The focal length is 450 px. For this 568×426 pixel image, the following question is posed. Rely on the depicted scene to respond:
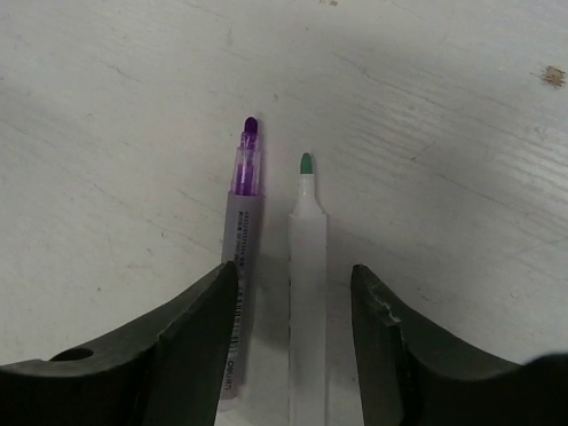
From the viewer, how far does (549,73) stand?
0.123m

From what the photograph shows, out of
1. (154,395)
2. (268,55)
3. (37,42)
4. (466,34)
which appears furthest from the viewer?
(37,42)

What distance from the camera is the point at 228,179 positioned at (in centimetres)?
16.3

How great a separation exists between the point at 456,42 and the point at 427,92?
1.6 centimetres

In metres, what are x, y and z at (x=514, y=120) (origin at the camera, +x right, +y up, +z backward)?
(0.068, 0.027, -0.128)

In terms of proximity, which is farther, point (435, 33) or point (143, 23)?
point (143, 23)

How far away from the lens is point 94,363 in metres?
0.069

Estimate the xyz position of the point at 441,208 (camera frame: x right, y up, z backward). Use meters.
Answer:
(0.049, 0.001, -0.138)

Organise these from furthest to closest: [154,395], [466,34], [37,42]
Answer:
[37,42], [466,34], [154,395]

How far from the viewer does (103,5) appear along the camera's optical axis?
6.82 inches

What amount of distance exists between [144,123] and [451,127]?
0.110 meters

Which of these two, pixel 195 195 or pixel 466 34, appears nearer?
pixel 466 34

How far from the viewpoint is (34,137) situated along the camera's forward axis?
193 millimetres

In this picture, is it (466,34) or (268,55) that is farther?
(268,55)

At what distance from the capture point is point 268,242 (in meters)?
0.159

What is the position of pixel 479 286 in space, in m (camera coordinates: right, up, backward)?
(0.061, -0.023, -0.136)

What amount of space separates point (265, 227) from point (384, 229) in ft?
0.137

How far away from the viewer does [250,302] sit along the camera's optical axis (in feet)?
0.538

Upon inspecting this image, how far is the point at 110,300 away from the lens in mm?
188

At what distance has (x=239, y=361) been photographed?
6.52 inches

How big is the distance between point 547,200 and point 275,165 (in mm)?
86

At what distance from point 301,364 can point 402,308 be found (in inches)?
2.65
